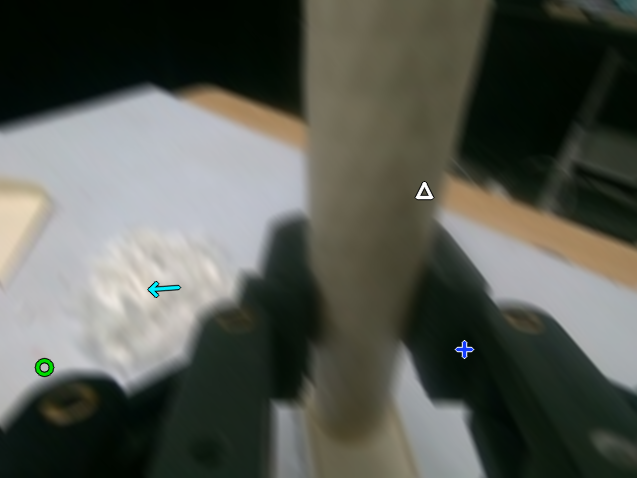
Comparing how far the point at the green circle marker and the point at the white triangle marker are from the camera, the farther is the point at the green circle marker.
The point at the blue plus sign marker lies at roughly 3 in from the camera.
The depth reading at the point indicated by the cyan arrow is 11 in.
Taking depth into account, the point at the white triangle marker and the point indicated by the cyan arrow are 10 in apart.
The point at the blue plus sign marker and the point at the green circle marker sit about 10 in from each other.
